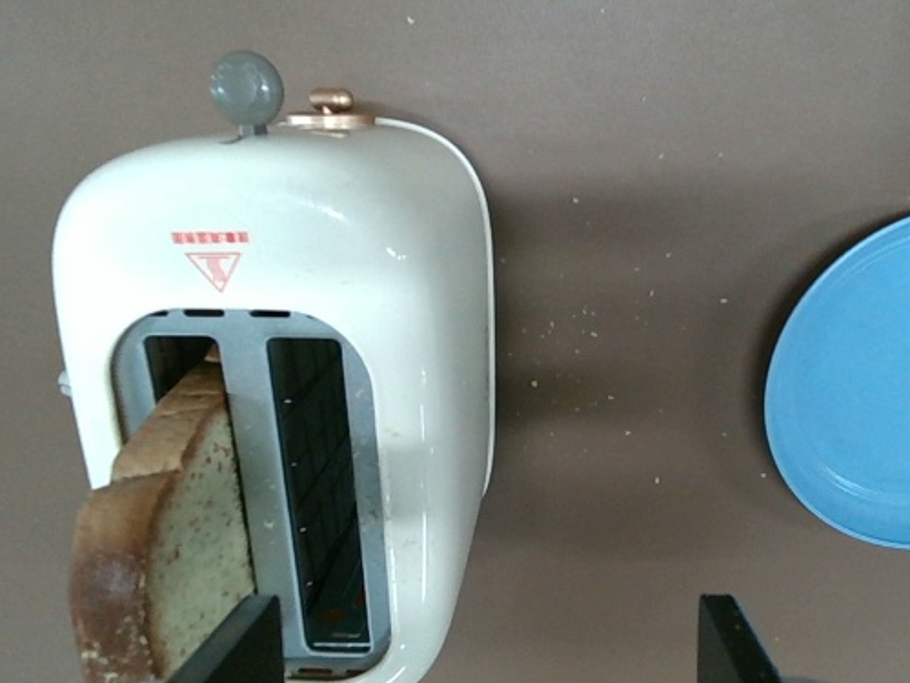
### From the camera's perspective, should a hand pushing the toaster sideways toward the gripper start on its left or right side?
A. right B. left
B

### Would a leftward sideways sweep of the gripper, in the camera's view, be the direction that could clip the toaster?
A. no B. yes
B

